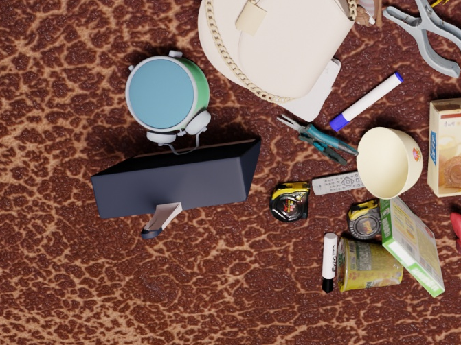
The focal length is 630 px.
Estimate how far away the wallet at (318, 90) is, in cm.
103.0
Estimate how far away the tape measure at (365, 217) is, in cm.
112.7
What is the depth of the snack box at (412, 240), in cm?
105.8
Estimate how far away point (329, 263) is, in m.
1.16
